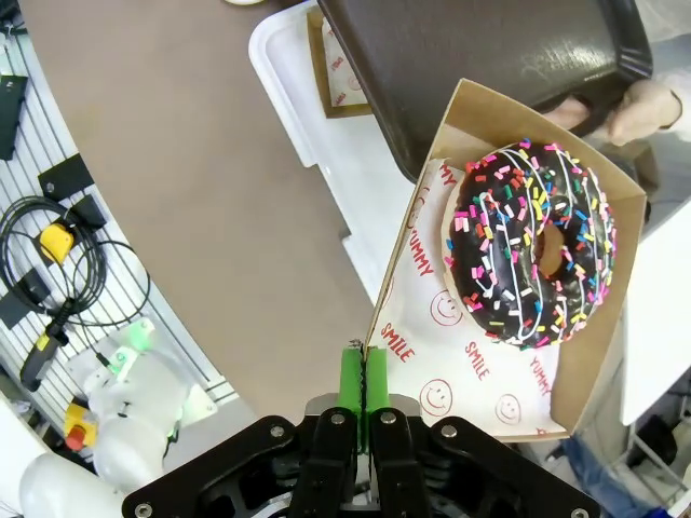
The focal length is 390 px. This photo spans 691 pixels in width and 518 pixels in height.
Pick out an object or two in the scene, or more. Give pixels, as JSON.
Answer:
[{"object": "person", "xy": [637, 108]}]

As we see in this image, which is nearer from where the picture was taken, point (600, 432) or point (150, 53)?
point (150, 53)

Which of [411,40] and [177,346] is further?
[177,346]

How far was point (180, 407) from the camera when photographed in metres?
0.662

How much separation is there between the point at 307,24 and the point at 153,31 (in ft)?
0.611

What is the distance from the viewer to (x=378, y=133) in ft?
1.500

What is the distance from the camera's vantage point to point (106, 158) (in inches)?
16.01

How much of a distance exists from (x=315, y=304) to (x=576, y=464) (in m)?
2.274

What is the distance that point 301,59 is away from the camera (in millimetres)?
406

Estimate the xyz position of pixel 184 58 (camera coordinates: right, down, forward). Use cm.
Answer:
(-19.1, -24.7, 38.8)

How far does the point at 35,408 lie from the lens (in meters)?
0.634

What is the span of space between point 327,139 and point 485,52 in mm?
223

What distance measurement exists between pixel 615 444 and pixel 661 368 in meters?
2.515

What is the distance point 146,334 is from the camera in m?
0.636

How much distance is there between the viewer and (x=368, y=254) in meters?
0.502

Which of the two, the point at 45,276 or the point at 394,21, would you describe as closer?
the point at 394,21

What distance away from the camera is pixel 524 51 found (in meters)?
0.281

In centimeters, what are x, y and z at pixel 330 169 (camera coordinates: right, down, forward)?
(-1.9, -11.8, 46.0)
